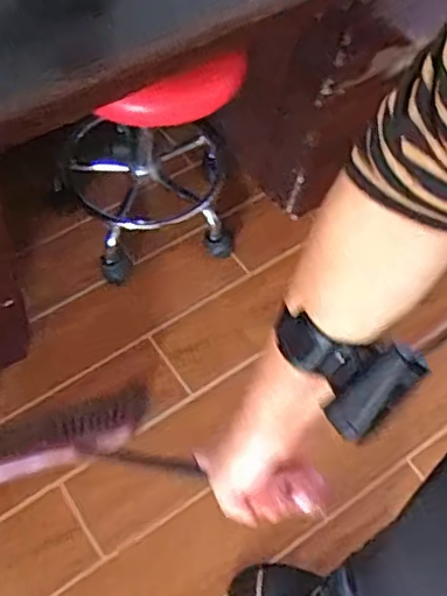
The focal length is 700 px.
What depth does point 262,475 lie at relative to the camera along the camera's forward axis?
0.54 m

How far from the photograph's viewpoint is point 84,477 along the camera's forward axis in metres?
1.21

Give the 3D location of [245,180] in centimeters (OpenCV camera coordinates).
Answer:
(4.5, -25.3, 149.8)

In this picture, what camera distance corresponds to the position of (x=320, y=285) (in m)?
0.46

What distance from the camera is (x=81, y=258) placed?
1.40 meters

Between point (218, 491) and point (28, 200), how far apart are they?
3.178 ft

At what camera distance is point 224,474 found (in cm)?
54.3

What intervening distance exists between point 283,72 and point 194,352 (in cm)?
54.4

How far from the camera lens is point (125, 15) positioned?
0.99 m

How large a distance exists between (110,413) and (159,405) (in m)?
0.09

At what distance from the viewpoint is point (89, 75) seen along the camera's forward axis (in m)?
0.68

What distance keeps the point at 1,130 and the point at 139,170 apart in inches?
28.21

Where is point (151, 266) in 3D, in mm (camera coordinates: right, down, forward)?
(-152, -67, 1448)

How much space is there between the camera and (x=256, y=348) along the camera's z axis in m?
1.37

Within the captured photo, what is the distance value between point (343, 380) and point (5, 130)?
40.2 centimetres

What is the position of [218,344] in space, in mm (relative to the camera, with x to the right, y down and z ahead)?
(-12, 87, 1358)

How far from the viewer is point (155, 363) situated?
1.33 metres

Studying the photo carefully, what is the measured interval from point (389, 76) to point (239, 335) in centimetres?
54.2
